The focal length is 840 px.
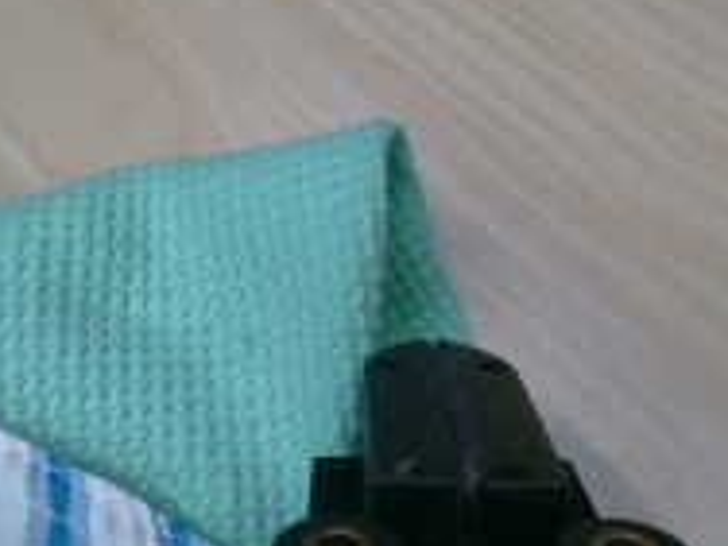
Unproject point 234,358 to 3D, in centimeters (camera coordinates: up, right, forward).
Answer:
(-1.0, -1.5, 9.9)

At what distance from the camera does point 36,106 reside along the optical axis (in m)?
0.155

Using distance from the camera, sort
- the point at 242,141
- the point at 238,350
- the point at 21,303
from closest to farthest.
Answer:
the point at 238,350, the point at 21,303, the point at 242,141

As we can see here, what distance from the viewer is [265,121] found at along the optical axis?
0.149 meters

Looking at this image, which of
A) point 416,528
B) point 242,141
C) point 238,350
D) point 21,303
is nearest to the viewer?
point 416,528

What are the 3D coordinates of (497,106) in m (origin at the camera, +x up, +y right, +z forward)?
(0.028, 0.023, 0.148)

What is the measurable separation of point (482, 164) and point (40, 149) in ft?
0.253

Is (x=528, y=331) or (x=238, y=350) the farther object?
(x=528, y=331)

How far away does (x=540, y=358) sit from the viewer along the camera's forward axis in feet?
0.405

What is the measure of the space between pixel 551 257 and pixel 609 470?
0.114ft

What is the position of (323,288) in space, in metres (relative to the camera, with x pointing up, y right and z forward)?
(-0.002, -0.005, 0.106)

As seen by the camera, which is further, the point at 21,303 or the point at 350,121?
the point at 350,121

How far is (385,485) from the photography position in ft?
0.237

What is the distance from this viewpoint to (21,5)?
0.169 m

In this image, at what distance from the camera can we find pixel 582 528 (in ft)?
0.232

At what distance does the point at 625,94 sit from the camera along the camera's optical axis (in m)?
0.148

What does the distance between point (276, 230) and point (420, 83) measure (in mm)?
51

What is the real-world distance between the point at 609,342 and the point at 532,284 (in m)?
0.015

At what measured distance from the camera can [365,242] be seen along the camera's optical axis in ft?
0.363

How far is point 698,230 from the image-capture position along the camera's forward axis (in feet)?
0.437

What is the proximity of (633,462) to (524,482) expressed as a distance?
0.161 ft

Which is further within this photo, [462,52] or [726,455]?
[462,52]

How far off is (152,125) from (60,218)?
2.9 cm
